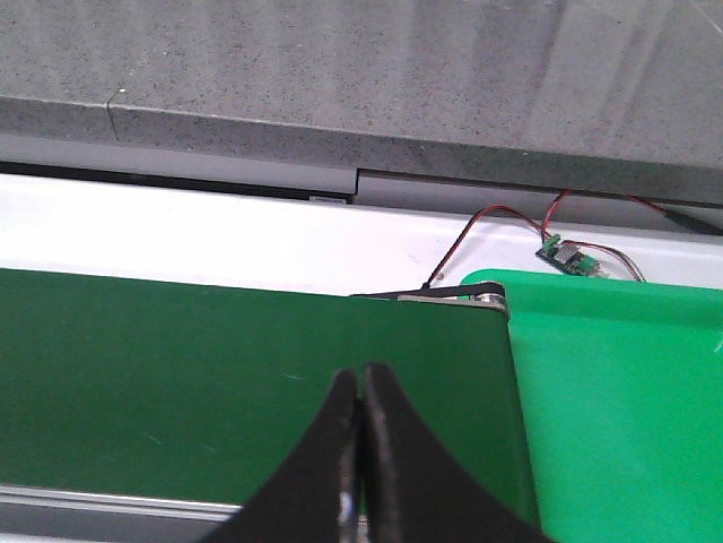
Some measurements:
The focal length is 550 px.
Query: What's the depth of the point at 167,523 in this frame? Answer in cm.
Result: I'd say 29.4 cm.
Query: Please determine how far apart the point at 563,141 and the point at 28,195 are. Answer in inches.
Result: Approximately 19.9 in.
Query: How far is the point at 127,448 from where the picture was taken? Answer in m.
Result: Depth: 0.300 m.
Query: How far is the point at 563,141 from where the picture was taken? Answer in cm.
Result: The camera is 50.8 cm from the point at 563,141.
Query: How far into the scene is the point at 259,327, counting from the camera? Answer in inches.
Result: The depth is 14.3 in.
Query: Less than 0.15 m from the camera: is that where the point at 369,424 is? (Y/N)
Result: Y.
